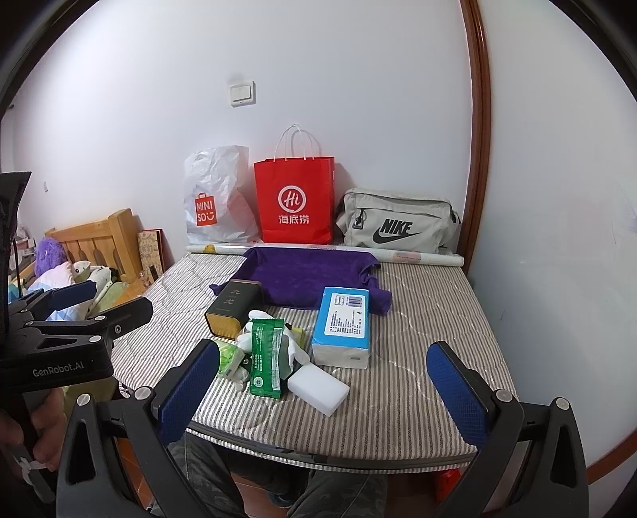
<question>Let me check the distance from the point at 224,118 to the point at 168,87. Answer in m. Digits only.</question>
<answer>0.338</answer>
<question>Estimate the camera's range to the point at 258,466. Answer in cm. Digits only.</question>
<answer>45.2</answer>
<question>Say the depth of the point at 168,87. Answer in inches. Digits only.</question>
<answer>24.4</answer>
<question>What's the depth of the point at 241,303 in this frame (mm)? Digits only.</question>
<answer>444</answer>
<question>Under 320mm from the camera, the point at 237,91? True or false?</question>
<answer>false</answer>
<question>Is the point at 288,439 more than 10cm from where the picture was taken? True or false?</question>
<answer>true</answer>
